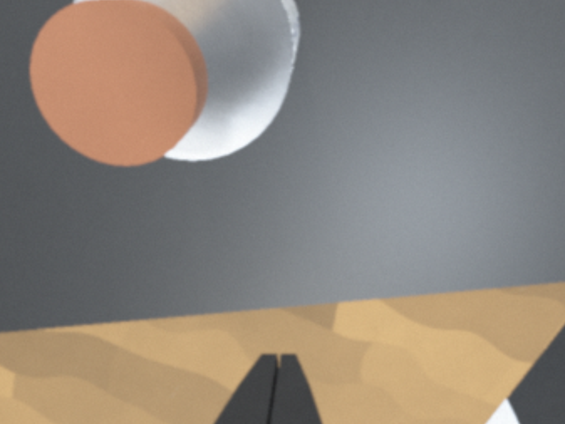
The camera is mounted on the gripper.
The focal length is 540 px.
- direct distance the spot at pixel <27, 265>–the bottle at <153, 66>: 27.8 centimetres.
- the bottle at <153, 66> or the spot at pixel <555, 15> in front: The bottle at <153, 66>.
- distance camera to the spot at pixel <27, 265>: 34.1 centimetres.
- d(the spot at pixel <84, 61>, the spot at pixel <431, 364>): 31.9 centimetres.
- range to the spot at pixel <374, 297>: 33.8 centimetres.
